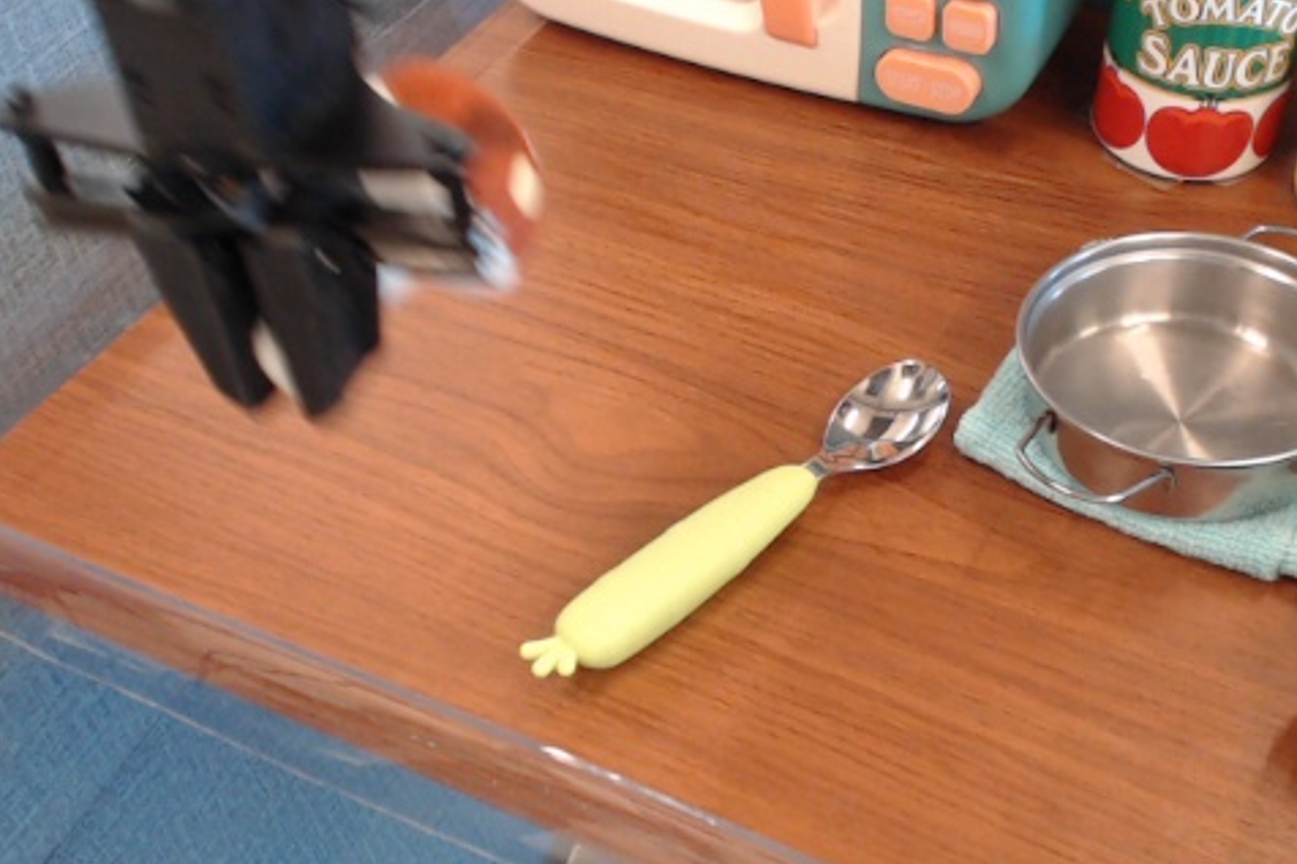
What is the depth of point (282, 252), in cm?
33.6
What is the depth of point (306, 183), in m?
0.340
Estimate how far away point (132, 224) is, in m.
0.341
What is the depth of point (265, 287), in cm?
37.1
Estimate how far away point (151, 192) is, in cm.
34.4
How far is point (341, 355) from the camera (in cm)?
35.4
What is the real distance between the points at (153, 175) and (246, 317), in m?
0.036
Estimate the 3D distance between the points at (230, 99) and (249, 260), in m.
0.054
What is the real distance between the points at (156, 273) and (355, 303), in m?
0.042
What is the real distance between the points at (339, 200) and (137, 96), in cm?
4.2
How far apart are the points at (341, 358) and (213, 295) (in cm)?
2.9
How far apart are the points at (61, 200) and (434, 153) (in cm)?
8.9
